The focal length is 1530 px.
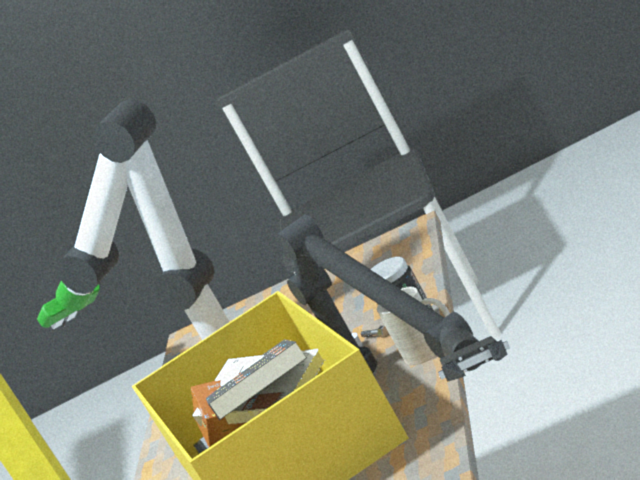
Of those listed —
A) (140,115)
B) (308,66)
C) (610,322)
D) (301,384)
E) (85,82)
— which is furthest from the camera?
(85,82)

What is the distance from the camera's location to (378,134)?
16.423ft

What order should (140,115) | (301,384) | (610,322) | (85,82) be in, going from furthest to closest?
(85,82)
(610,322)
(140,115)
(301,384)

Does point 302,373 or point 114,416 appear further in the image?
point 114,416

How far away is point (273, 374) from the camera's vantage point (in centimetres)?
230.8

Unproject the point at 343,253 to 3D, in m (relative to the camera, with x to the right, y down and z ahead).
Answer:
(0.037, 0.021, 2.409)

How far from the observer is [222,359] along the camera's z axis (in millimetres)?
2636

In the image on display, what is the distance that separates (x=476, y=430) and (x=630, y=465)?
0.53 m

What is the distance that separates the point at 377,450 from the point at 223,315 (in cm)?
66.6

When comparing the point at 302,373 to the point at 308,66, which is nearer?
the point at 302,373

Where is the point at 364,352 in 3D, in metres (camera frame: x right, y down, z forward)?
(0.076, 0.191, 2.595)

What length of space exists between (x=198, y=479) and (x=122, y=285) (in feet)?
9.37

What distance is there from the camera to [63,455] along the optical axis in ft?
15.98

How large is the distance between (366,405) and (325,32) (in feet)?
8.97

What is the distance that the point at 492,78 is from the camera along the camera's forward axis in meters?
4.96

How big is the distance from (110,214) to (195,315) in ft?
0.84

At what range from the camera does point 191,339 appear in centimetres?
314.1

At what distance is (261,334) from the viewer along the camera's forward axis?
2651mm

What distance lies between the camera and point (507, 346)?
2166 millimetres

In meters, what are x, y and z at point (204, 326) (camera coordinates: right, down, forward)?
(-0.219, 0.164, 2.888)

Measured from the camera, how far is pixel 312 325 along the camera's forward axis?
8.213 feet

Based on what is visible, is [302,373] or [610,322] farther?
[610,322]

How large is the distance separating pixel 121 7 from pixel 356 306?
7.317 feet
